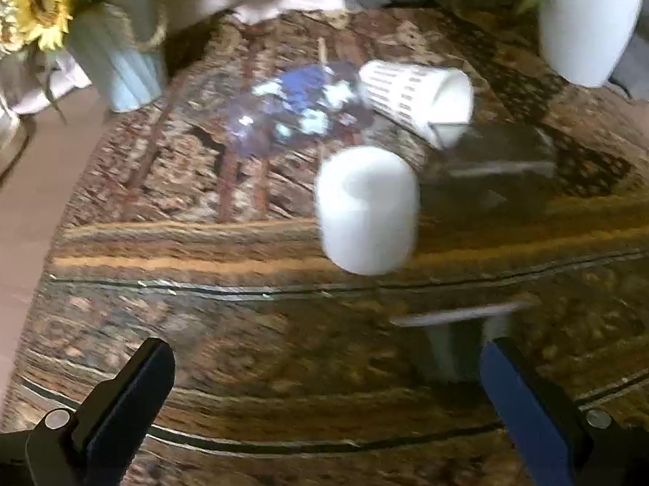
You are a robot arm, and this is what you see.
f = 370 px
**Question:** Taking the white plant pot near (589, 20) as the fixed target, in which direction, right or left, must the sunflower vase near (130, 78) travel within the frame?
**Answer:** Right.

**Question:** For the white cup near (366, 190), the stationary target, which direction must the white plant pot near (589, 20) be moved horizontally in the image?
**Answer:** Left.

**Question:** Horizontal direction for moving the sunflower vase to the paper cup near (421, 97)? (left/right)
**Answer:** Right.

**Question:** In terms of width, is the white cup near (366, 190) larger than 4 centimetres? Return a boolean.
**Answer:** True

